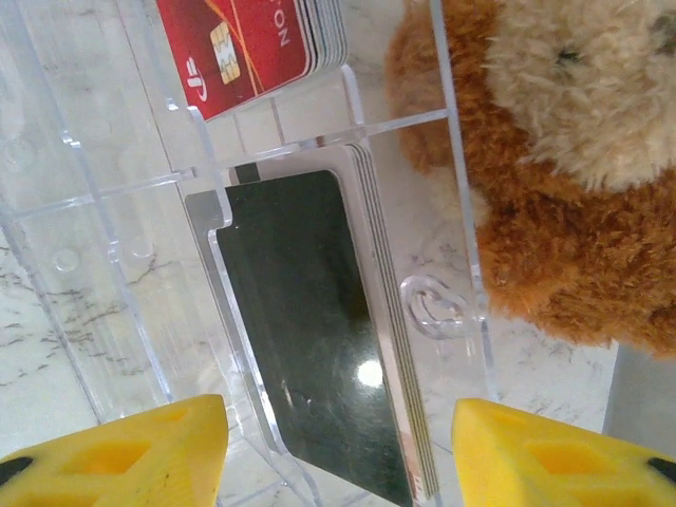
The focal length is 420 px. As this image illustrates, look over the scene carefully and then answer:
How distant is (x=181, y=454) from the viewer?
0.07 meters

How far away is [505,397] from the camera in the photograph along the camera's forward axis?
259 millimetres

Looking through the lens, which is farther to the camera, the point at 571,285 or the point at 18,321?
the point at 571,285

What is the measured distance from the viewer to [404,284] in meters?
0.21

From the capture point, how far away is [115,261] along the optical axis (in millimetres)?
150

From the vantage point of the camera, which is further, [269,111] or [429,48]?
[269,111]

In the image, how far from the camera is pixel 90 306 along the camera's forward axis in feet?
0.49

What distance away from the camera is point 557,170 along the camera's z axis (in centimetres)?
13.8

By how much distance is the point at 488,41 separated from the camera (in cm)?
12.9

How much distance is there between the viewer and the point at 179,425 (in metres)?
0.07

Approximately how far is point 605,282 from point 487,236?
0.172 ft

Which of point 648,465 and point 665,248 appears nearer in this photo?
point 648,465

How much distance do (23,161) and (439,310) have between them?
19.0cm

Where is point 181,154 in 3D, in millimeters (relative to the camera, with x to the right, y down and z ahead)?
(-58, -38, 154)

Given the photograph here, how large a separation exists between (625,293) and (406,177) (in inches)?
4.08

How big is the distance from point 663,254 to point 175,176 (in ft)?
0.61

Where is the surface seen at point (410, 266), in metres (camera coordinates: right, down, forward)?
(0.037, 0.005, 0.210)
